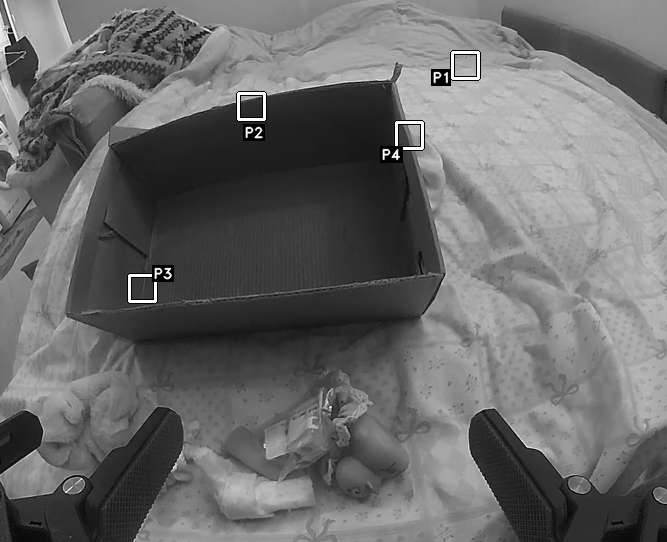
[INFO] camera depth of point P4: 23.6 cm
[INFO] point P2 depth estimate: 27.6 cm
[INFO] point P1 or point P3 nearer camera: point P3
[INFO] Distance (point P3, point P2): 21.3 cm
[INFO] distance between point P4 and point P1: 91.0 cm
